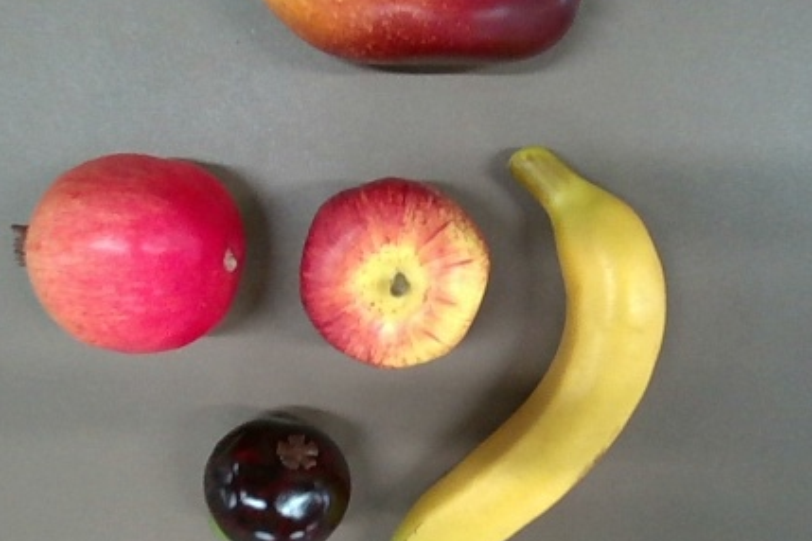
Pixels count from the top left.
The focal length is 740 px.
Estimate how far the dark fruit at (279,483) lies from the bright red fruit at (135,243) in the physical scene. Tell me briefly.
The distance is about 10.8 cm.
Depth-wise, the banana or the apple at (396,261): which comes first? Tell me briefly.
The apple is closest.
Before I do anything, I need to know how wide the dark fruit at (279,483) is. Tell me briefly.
About 5.8 cm across.
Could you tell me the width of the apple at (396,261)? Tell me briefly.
6.5 cm, roughly.
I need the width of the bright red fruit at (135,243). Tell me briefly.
7.8 cm wide.
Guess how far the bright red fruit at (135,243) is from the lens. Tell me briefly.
Somewhere near 24.9 cm.
